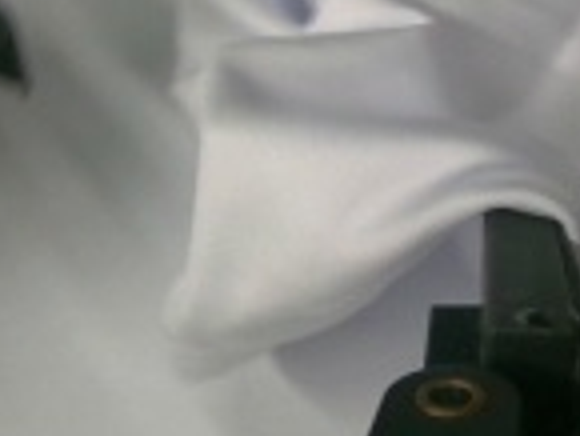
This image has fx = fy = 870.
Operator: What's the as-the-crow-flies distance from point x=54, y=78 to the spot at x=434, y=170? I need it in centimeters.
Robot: Roughly 17.7 centimetres.
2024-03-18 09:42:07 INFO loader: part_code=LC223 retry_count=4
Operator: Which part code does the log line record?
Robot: LC223
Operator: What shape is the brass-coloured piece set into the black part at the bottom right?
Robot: A round ring
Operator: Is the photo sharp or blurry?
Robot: Blurry
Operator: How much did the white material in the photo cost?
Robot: Can't tell from the photo
